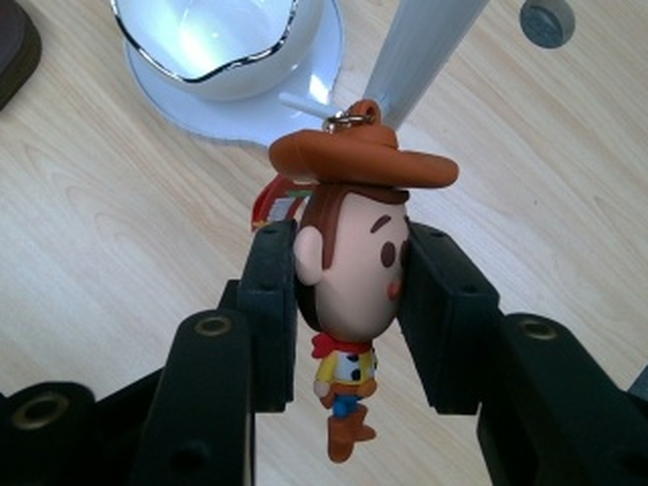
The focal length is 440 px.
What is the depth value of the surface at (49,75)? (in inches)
13.1 inches

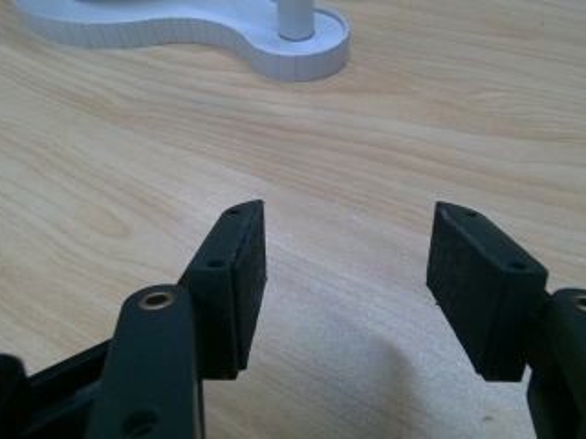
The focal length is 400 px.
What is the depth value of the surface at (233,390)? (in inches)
4.5 inches

